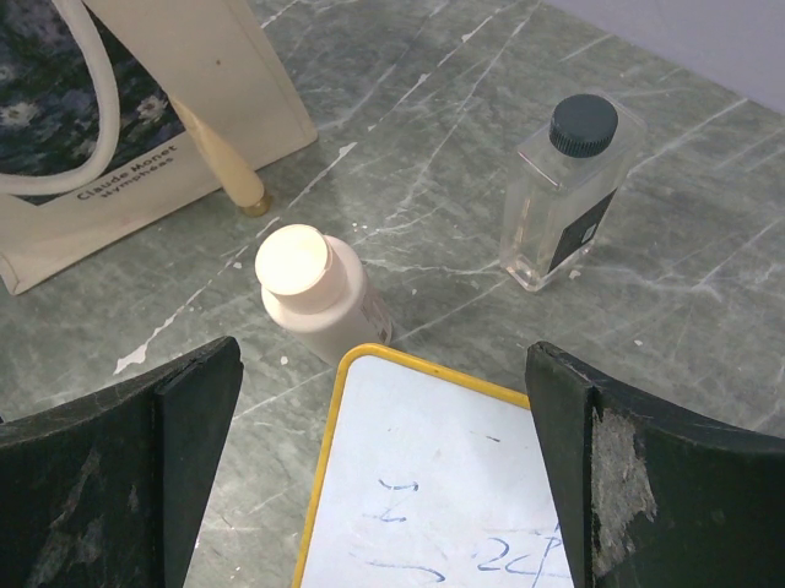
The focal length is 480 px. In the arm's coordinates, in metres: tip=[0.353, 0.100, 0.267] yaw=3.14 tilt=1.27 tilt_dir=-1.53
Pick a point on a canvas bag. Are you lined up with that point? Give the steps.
Canvas bag: pixel (200, 52)
Where the gripper would land if lowered straight down: (430, 407)
Gap right in the image ≈ -0.180 m
Gap up in the image ≈ 0.287 m
Image right, in the arm's axes = (cos(yaw), sin(yaw)) = (cos(3.14), sin(3.14)) = (-1.000, 0.002)
Image up, in the arm's axes = (-sin(yaw), cos(yaw)) = (-0.002, -1.000)
Move = gap right × image right + gap up × image up = -0.180 × (-1.000, 0.002) + 0.287 × (-0.002, -1.000) = (0.179, -0.287) m
New position = tip + move = (0.353, 0.100) + (0.179, -0.287) = (0.532, -0.187) m
Distance to move = √(0.179² + (-0.287)²) = 0.338 m
Lined up (within 0.02 m)? 0.338 ≥ 0.02, so no
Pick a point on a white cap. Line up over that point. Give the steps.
White cap: pixel (301, 270)
Where the gripper would land if lowered straight down: (430, 407)
Gap right in the image ≈ -0.072 m
Gap up in the image ≈ 0.077 m
Image right, in the arm's axes = (cos(yaw), sin(yaw)) = (cos(3.14), sin(3.14)) = (-1.000, 0.002)
Image up, in the arm's axes = (-sin(yaw), cos(yaw)) = (-0.002, -1.000)
Move = gap right × image right + gap up × image up = -0.072 × (-1.000, 0.002) + 0.077 × (-0.002, -1.000) = (0.072, -0.077) m
New position = tip + move = (0.353, 0.100) + (0.072, -0.077) = (0.425, 0.023) m
Distance to move = √(0.072² + (-0.077)²) = 0.105 m
Lined up before the move (within 0.02 m)? 0.105 ≥ 0.02, so no
